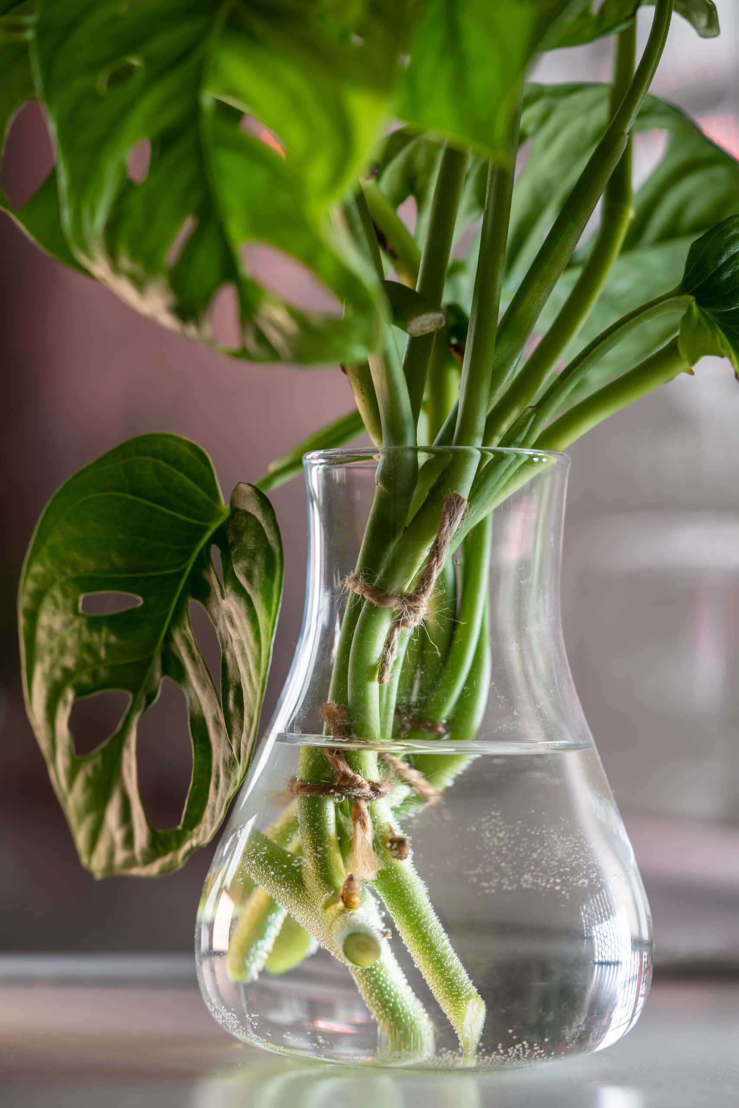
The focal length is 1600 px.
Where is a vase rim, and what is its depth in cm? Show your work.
Pixel: (380, 452)
Edge pixels: (302, 457), (569, 454)
Apparent size = √((569 - 302)² + (457 - 454)²) = 267 px
True size ≈ 6.8 cm
Distance from the camera = focal length · true size / apparent size = 1600 · 6.8 / 267 = 40.7 cm
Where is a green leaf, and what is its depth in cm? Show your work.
Pixel: (149, 640)
Edge pixels: (132, 870), (162, 434)
Apparent size = √((162 - 132)² + (870 - 434)²) = 437 px
True size ≈ 12.3 cm
Distance from the camera = focal length · true size / apparent size = 1600 · 12.3 / 437 = 45.0 cm
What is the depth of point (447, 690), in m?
0.401
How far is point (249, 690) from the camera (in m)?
0.416
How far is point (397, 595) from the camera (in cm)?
38.7
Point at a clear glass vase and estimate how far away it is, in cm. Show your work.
Pixel: (431, 811)
Edge pixels: (418, 1064), (444, 452)
Apparent size = √((444 - 418)² + (1064 - 452)²) = 613 px
True size ≈ 15.1 cm
Distance from the camera = focal length · true size / apparent size = 1600 · 15.1 / 613 = 39.4 cm
